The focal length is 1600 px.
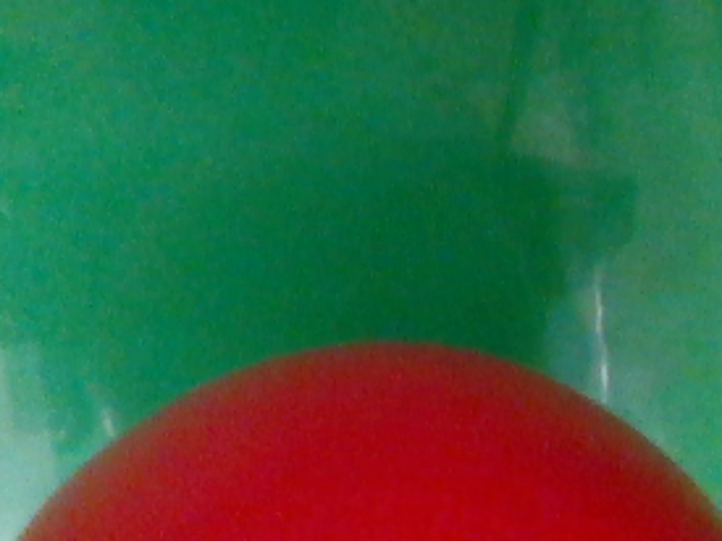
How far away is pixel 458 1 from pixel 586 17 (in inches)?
0.60

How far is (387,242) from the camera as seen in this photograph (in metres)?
0.19

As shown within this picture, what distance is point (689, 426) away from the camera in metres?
0.20

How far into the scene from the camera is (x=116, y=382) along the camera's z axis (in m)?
0.19

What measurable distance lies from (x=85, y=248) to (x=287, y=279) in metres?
0.02

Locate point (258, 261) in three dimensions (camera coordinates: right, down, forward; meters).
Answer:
(-0.012, -0.001, 0.190)

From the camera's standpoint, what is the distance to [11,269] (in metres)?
0.19

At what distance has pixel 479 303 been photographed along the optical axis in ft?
0.63

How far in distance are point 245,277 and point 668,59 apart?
0.184 ft

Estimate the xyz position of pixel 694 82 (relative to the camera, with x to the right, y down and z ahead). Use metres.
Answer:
(0.039, -0.022, 0.188)

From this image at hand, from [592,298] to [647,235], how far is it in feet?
0.03

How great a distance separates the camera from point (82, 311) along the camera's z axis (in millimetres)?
190

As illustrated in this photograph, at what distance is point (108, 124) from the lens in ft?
0.60

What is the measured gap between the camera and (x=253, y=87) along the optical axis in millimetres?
185

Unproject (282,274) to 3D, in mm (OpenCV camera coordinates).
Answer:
(-9, 0, 191)

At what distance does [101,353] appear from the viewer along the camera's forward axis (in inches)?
7.52
